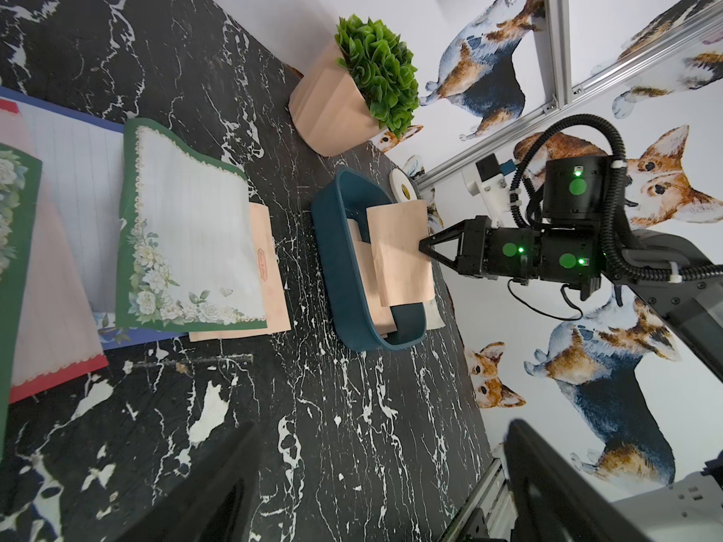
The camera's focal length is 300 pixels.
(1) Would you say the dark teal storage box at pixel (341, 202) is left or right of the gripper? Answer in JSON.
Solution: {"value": "left"}
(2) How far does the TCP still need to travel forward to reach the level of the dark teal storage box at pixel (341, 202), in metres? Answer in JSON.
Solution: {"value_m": 0.307}
